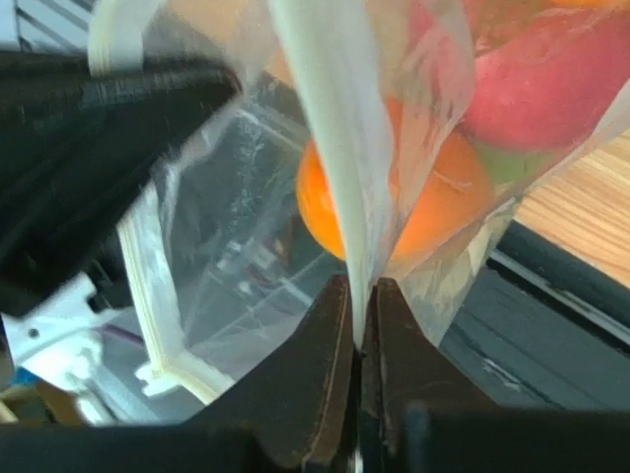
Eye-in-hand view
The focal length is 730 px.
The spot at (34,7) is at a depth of 652 mm.
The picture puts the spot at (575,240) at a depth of 383 mm.
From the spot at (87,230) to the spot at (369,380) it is 134 mm.
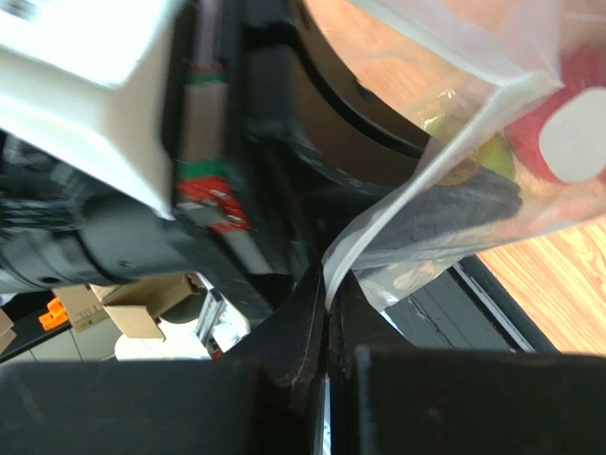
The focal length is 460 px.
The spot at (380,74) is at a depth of 391 mm.
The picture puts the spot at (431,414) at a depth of 31 mm.
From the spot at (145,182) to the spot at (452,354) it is 73 mm.
